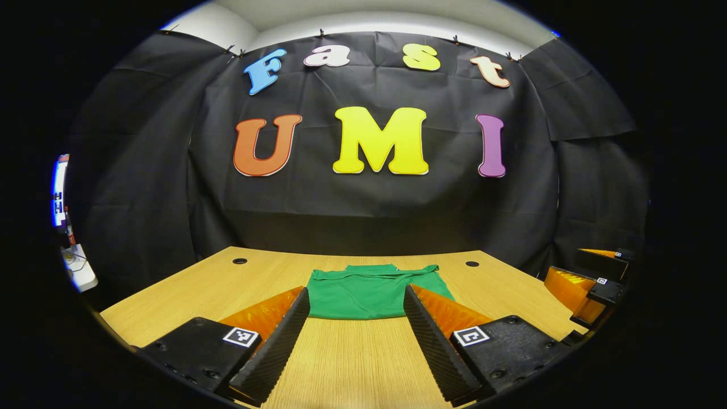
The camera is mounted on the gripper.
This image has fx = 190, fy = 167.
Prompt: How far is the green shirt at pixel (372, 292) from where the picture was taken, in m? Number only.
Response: 0.39

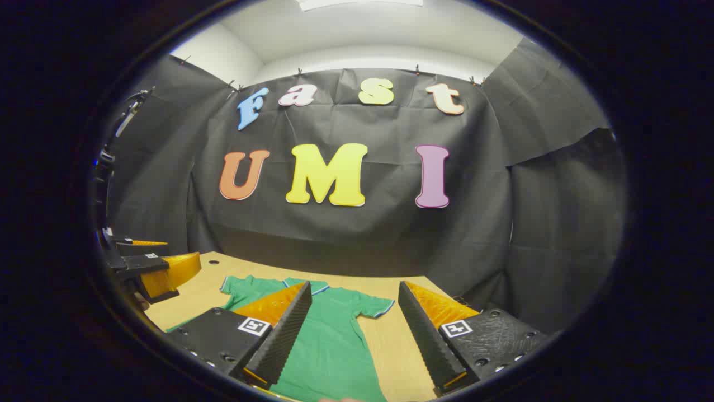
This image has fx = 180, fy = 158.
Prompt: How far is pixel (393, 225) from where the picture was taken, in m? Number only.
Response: 0.71

